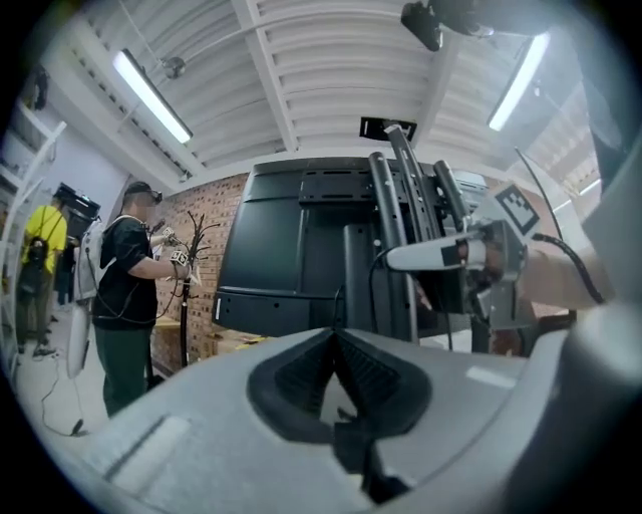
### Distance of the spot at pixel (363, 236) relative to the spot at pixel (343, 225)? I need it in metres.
approximately 0.077 metres

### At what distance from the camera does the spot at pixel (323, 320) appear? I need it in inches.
approximately 13.1 inches

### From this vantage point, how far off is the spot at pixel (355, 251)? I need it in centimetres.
approximately 35.6 centimetres

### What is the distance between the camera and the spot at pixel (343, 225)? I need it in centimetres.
approximately 41.3 centimetres

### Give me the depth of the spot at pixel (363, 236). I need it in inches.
approximately 14.2 inches

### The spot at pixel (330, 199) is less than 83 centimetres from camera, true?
yep

